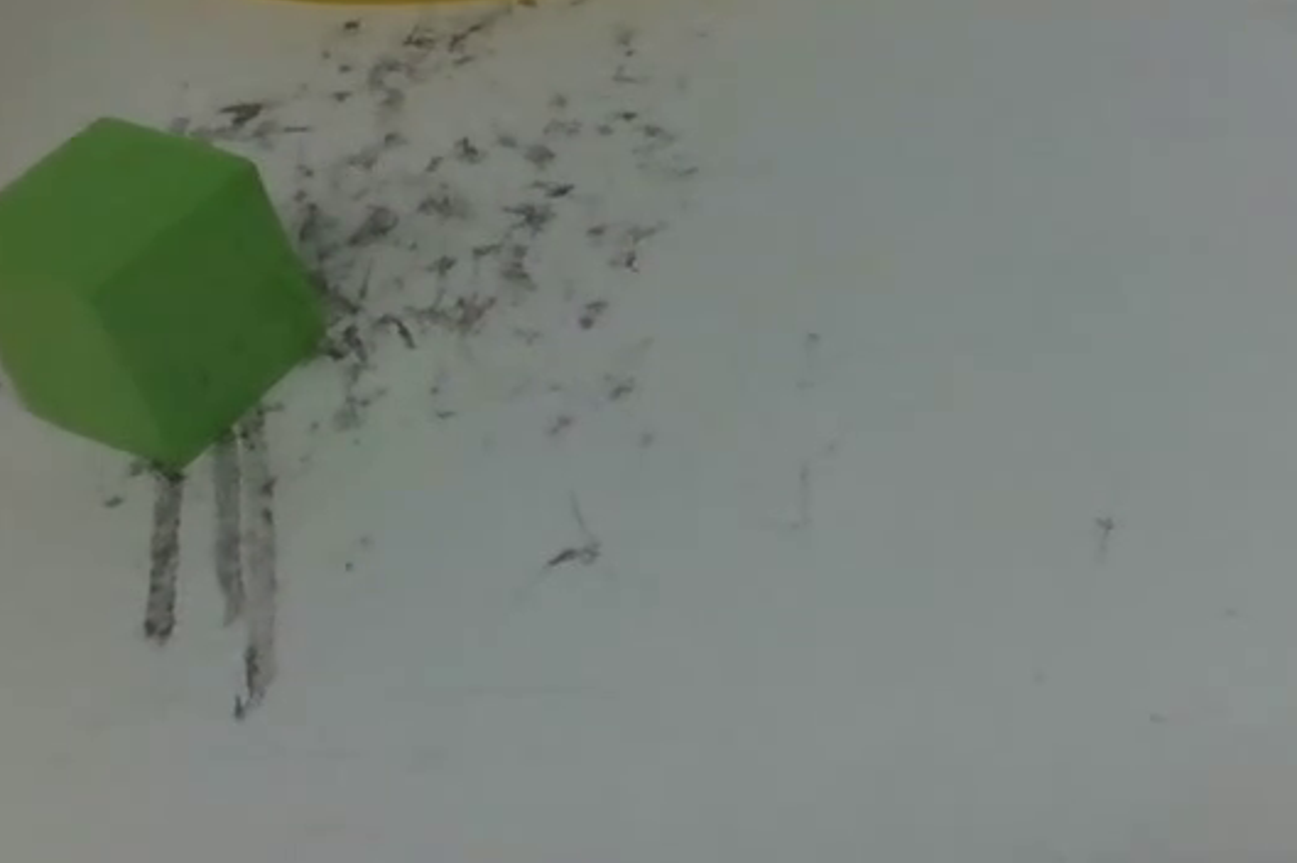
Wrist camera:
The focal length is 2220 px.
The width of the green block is 4.9 centimeters.
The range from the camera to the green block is 31.2 centimeters.
